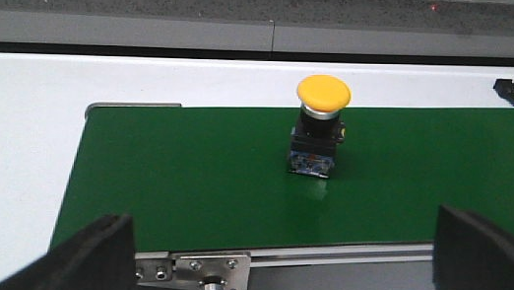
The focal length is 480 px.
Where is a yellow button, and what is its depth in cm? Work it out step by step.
Pixel: (325, 94)
Edge pixels: (297, 93), (350, 93)
Size in the image = 350 − 297 = 53 px
Physical size ≈ 3.7 cm
Depth = focal length × physical size / size in the image = 480 × 3.7 / 53 = 33.5 cm
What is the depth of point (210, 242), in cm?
32.1
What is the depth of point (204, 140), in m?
0.395
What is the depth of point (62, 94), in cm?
52.6
